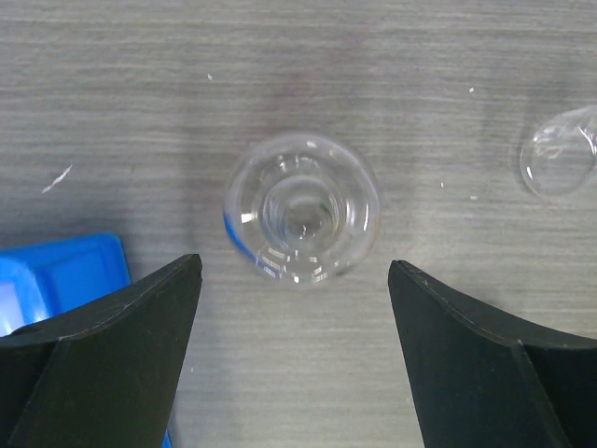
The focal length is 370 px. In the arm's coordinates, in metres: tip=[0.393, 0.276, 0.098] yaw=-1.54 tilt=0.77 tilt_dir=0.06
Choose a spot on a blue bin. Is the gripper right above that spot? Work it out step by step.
Blue bin: at (50, 279)
Where the gripper would land: (298, 239)
Offset right in the picture ≈ -0.105 m
Offset up in the picture ≈ -0.008 m
Picture right, in the arm's axes = (cos(yaw), sin(yaw)) = (cos(-1.54), sin(-1.54)) = (0.031, -1.000)
Picture up, in the arm's axes = (-sin(yaw), cos(yaw)) = (1.000, 0.031)
Move = offset right × picture right + offset up × picture up = -0.105 × (0.031, -1.000) + (-0.008) × (1.000, 0.031) = (-0.011, 0.105) m
New position = tip + move = (0.393, 0.276) + (-0.011, 0.105) = (0.382, 0.381) m
Length of the move = √((-0.011)² + 0.105²) = 0.106 m
Lined up (within 0.02 m)? 0.106 ≥ 0.02, so no
